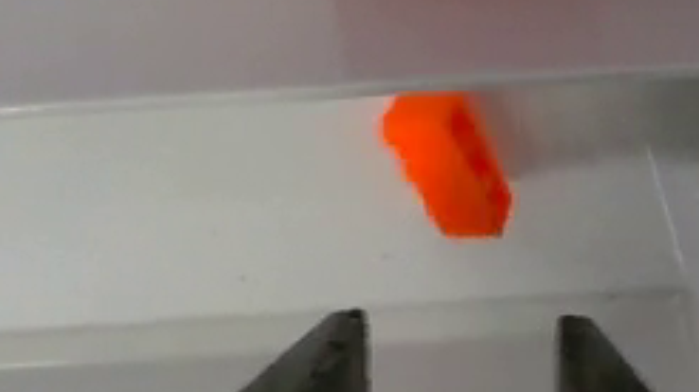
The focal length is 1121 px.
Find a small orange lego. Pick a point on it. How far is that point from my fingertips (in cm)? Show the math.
Where the fingertips would meet: at (456, 336), depth ≈ 14.9 cm
Small orange lego: at (450, 163), depth ≈ 16.1 cm
Forward = object depth - fingertip depth = 16.1 - 14.9 = 1.2 cm
Right of the fingertips ≈ -0.1 cm
Down from the fingertips ≈ -2.4 cm
Total distance = sqrt(forward^2 + right^2 + down^2) = sqrt(1.2^2 + (-0.1)^2 + (-2.4)^2) = 2.7 cm
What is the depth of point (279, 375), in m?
0.118
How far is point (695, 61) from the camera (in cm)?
11.4
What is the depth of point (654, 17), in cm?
12.0
